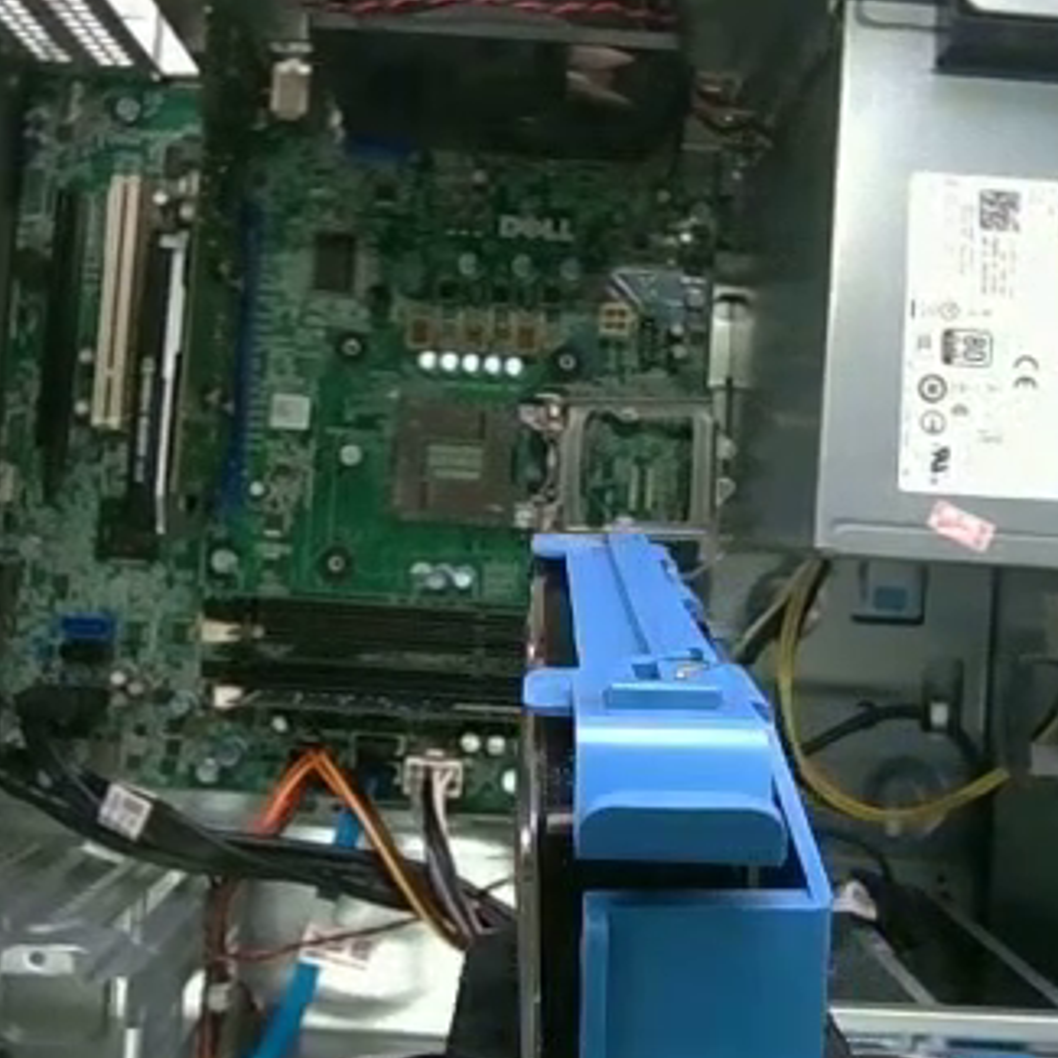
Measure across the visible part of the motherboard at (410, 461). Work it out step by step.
True size ≈ 24.5 cm
Endpoints: (4, 418), (717, 494)
Apparent size = √((717 - 4)² + (494 - 418)²) = 717 px
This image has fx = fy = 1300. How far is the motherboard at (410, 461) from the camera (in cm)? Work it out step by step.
Depth = focal length · true size / apparent size = 1300 · 24.5 / 717 = 44.4 cm
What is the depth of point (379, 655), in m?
0.438
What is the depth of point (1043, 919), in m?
0.376
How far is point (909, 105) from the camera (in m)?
0.314
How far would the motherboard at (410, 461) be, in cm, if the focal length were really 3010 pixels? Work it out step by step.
Depth = focal length · true size / apparent size = 3010 · 24.5 / 717 = 102.9 cm
